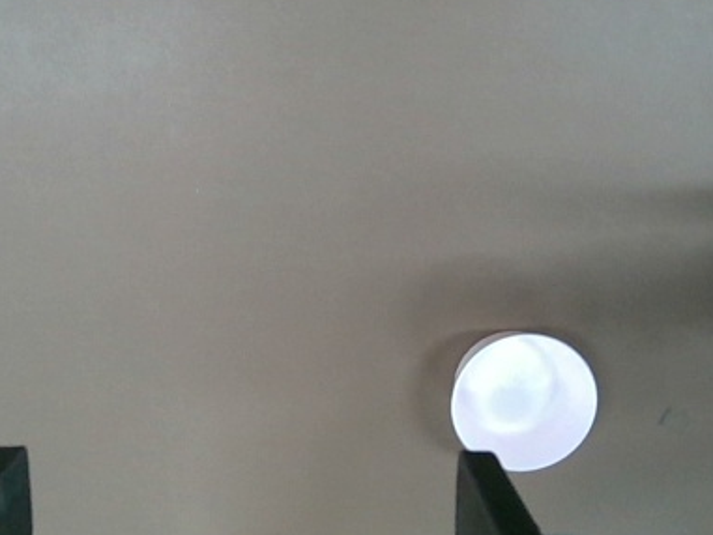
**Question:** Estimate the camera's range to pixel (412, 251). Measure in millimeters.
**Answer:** 628mm

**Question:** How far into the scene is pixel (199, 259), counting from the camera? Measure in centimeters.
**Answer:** 61.8cm

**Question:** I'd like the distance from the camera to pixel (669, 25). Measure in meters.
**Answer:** 0.597m

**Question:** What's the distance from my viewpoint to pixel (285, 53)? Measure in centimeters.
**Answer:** 58.1cm

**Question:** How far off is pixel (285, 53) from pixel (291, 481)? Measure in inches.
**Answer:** 15.0in

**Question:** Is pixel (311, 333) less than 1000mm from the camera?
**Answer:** yes

